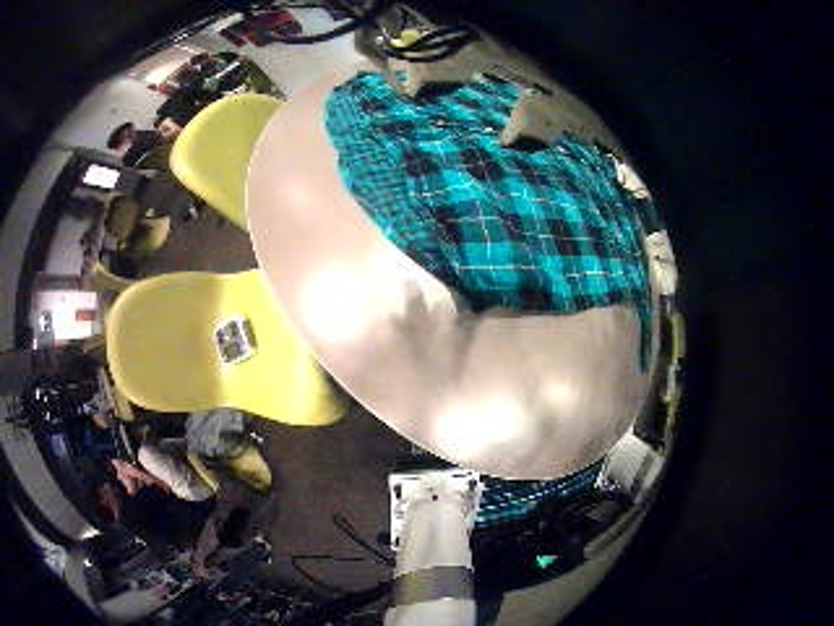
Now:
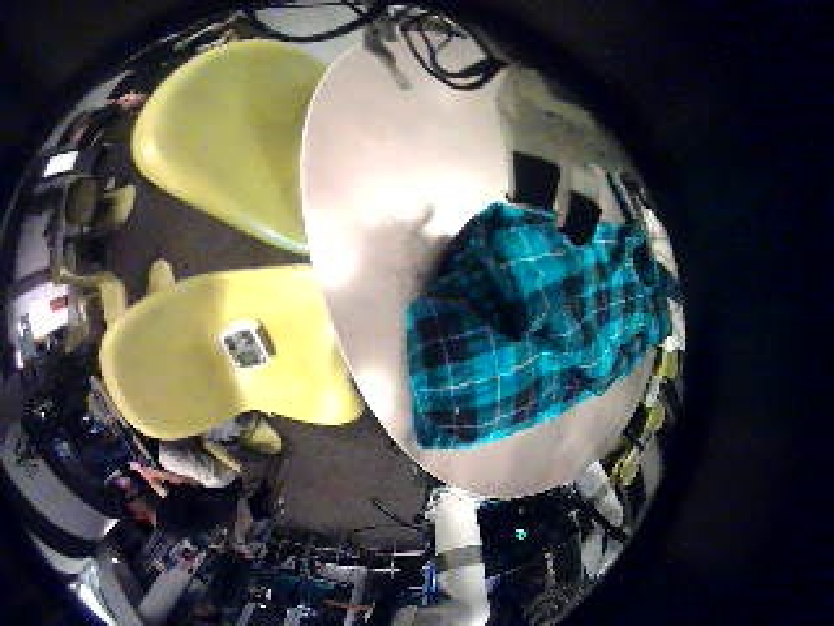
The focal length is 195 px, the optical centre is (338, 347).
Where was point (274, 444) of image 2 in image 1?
[262, 476]
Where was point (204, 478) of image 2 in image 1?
[177, 486]
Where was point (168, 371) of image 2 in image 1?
[159, 344]
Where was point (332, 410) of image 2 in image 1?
[306, 409]
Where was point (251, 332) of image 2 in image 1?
[238, 325]
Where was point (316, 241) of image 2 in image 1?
[252, 188]
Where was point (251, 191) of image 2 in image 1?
[237, 190]
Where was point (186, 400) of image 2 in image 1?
[167, 375]
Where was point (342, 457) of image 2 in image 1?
[334, 498]
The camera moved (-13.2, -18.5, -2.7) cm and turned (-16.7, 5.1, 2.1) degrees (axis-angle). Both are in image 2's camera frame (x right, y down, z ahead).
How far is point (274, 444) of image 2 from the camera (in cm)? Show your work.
In image 1: (262, 476)
Lens distortion: too large to triangulate
Depth: about 133.9 cm
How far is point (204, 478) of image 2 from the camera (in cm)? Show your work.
In image 1: (177, 486)
Lens distortion: too large to triangulate
Depth: about 77.9 cm
